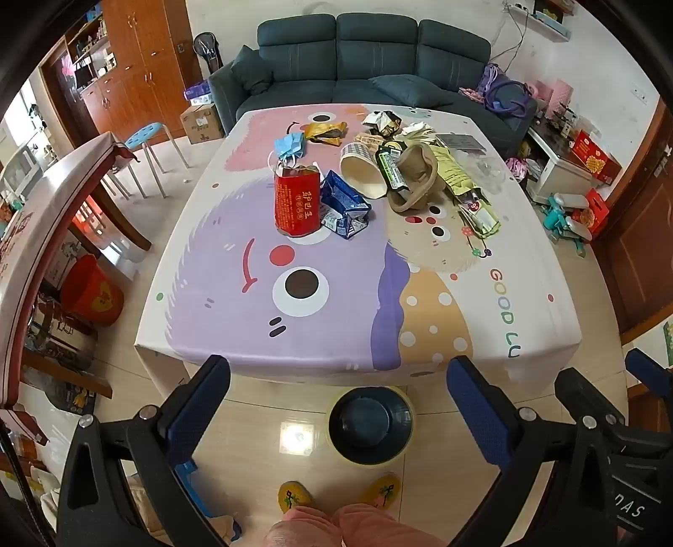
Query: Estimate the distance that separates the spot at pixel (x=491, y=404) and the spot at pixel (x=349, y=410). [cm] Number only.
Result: 81.8
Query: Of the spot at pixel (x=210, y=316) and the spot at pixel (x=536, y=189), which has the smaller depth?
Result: spot at pixel (x=210, y=316)
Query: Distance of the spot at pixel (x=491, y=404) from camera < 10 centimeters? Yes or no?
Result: Yes.
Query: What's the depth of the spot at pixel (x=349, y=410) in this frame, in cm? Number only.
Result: 79.4
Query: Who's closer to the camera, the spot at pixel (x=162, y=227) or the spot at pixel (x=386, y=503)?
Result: spot at pixel (x=386, y=503)
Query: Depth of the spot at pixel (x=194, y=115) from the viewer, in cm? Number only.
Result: 147.9
